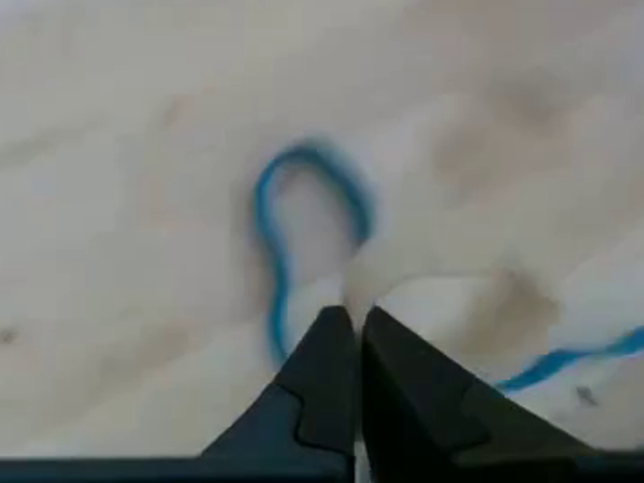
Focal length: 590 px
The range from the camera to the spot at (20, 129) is 21.2 cm.
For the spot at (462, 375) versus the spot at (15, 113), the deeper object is the spot at (15, 113).
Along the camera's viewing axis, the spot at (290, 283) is 23.3 cm out.
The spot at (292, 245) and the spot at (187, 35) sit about 9.9 cm from each other.
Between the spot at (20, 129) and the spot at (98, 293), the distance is 6.9 cm.
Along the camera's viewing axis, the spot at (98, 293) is 20.9 cm out.
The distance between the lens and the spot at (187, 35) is 24.1 cm.
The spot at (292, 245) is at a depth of 23.7 cm.
